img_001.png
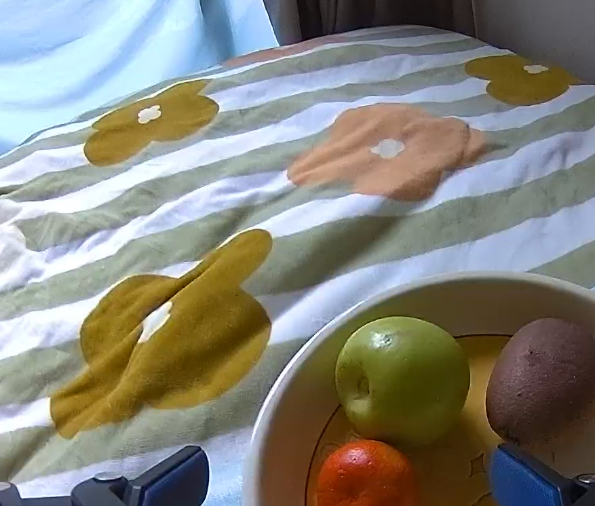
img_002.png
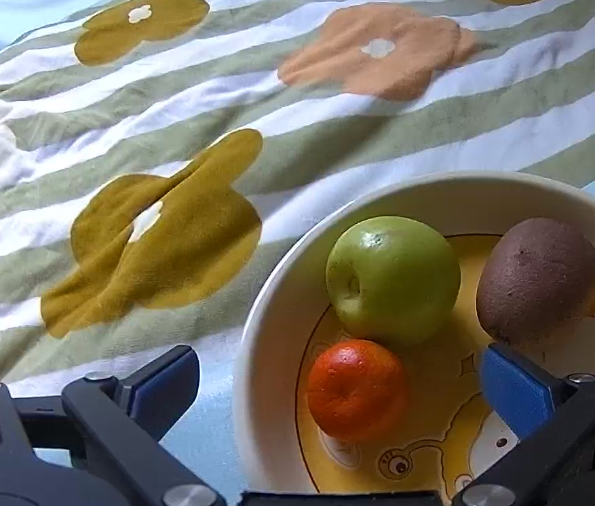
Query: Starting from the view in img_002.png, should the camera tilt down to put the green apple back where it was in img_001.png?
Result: no
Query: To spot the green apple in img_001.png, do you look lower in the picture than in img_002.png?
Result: yes
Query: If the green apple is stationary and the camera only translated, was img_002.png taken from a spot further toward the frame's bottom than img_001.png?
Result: yes
